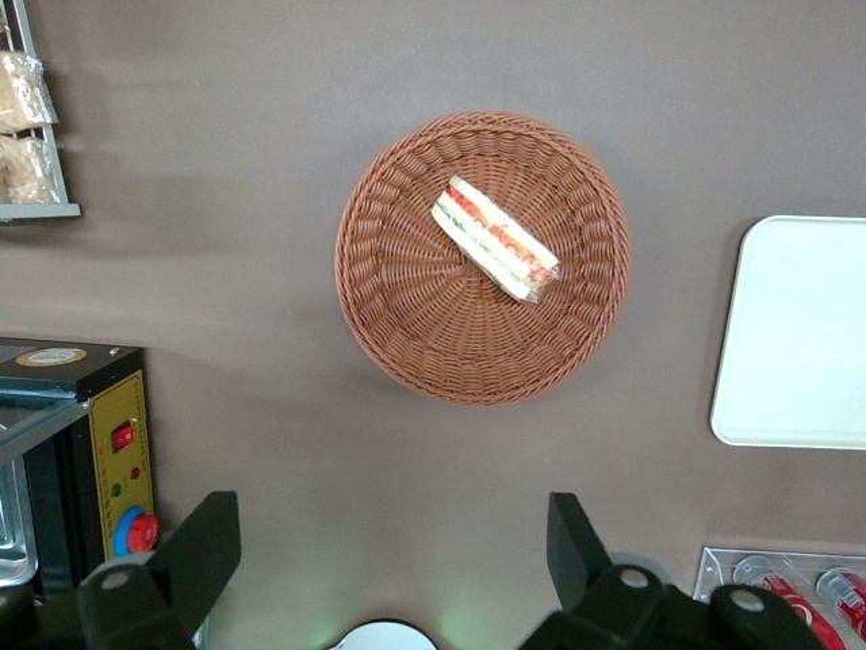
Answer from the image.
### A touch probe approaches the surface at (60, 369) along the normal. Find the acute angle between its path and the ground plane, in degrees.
~0°.

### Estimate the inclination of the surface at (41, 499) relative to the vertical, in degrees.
~85°.

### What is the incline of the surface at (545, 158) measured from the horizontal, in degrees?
~64°.

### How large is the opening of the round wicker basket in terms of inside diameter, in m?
~0.273 meters.

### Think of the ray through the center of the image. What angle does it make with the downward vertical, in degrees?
~14°.

